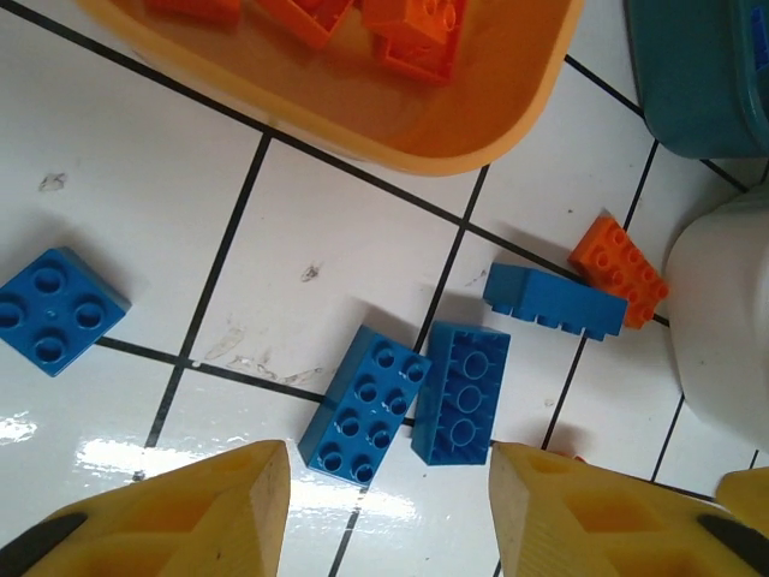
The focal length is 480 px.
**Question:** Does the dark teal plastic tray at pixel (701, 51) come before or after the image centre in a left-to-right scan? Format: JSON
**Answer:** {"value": "after"}

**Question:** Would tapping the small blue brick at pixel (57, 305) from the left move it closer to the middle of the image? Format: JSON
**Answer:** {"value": "yes"}

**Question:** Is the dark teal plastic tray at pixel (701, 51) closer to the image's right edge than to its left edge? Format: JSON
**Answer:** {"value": "yes"}

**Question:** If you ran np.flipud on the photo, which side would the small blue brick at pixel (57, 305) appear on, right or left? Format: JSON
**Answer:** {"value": "left"}

